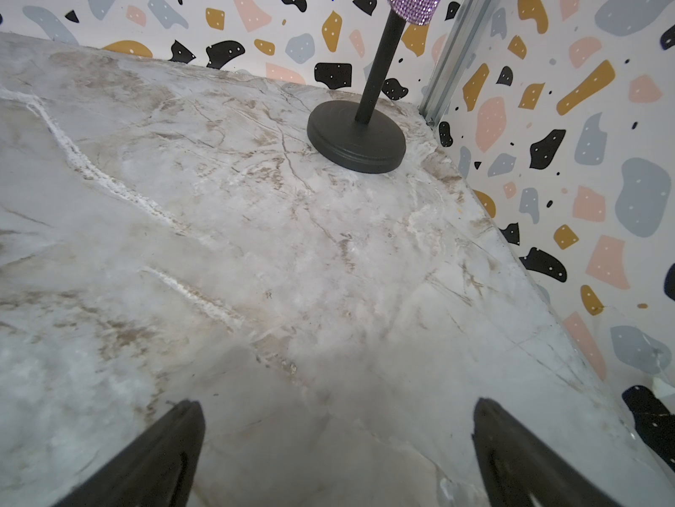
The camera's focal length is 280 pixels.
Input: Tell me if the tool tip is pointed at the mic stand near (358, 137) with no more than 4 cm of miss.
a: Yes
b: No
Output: b: No
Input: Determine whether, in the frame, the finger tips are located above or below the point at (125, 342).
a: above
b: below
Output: b: below
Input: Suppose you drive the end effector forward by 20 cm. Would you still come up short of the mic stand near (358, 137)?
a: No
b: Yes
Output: b: Yes
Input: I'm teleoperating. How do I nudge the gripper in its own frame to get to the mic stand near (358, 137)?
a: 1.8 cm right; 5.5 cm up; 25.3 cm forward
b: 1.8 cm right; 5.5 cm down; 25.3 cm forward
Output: a: 1.8 cm right; 5.5 cm up; 25.3 cm forward
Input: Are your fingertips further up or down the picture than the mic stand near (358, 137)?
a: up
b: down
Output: b: down
